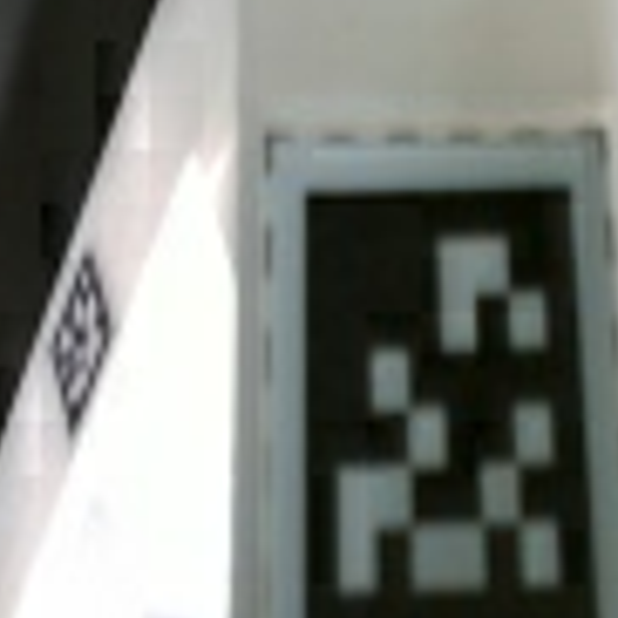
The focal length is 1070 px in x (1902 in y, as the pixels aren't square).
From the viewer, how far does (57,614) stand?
0.899 ft

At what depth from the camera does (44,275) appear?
0.884ft

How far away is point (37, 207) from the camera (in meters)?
0.262

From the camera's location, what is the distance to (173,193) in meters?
0.244

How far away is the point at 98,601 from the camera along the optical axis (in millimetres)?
285

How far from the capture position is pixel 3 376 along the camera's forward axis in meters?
0.276

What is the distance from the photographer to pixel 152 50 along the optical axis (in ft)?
0.836

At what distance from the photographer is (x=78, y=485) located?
0.260 metres

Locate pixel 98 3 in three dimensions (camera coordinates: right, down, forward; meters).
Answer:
(-0.047, -0.039, 0.249)

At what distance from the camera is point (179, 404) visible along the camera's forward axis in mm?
299
